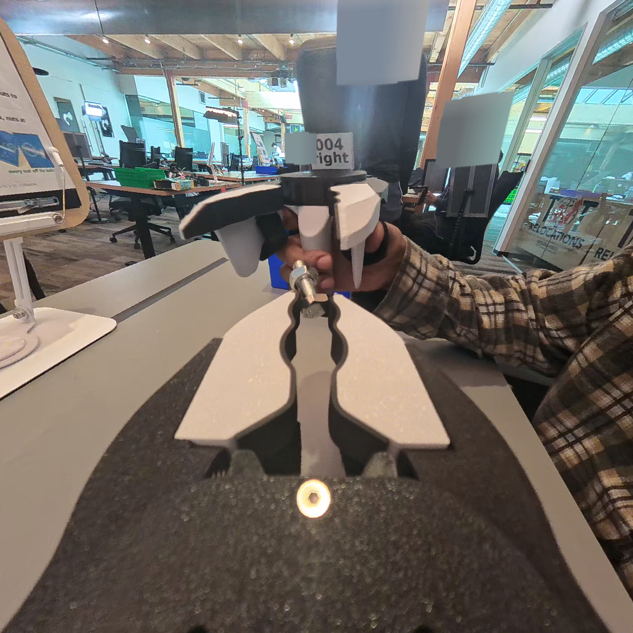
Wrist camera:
The camera is separated from the spot at (488, 233) by 4.36 m.
Straight-line distance, the spot at (488, 251) to the spot at (35, 461): 4.76 m.
The depth of the spot at (496, 56) is 4.56 m.
The spot at (277, 394) sits 0.07 m from the camera.
The camera's distance to the spot at (592, 16) is greater than its distance to the spot at (370, 361) by 2.56 m.
From the look of it, the spot at (35, 461) is 0.23 m from the camera.
